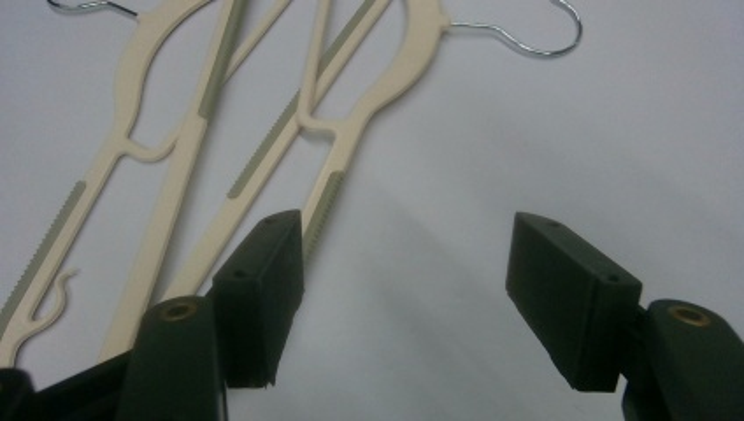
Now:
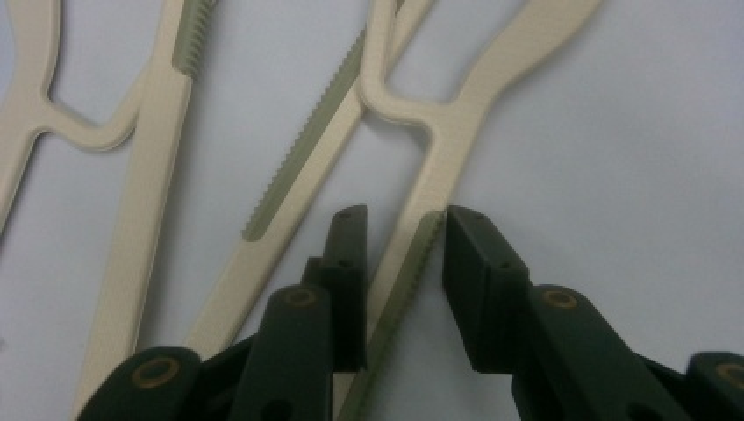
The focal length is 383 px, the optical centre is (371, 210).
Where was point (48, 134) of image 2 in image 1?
[124, 155]
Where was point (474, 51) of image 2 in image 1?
[361, 95]
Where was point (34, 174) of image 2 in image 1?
[114, 176]
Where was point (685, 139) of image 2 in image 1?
[488, 127]
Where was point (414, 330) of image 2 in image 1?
[331, 245]
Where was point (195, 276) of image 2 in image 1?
[199, 223]
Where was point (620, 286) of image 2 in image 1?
[460, 211]
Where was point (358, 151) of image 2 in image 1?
[296, 149]
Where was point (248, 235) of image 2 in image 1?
[230, 195]
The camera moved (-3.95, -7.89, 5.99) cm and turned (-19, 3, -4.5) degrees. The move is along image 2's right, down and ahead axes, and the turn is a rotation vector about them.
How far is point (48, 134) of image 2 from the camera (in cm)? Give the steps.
Same point in image 1: (124, 155)
Lens distortion: small
Corrected for the turn = (124, 155) rotated by (19, -3, 4.5) degrees = (72, -17)
Disparity in y = -17 − 134 = -151 px
Pixels from centre = -17 − 210 = -227 px
Depth = (focal length × move down − pixels from centre × move ahead) ÷ disparity = (383 × (-7.89) − (-227) × 5.99) ÷ (-151) = (-3021.87 − (-1359.73)) ÷ (-151) = -1662.14 ÷ (-151) = 11.0 cm
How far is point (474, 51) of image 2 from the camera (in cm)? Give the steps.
Same point in image 1: (361, 95)
Lens distortion: small
Corrected for the turn = (361, 95) rotated by (19, -3, 4.5) degrees = (353, -67)
Disparity in x = 353 − 474 = -121 px
Pixels from centre = 353 − 371 = -18 px
Depth = (focal length × move right − pixels from centre × move ahead) ÷ disparity = (383 × (-3.95) − (-18) × 5.99) ÷ (-121) = (-1512.85 − (-107.82)) ÷ (-121) = -1405.03 ÷ (-121) = 11.6 cm
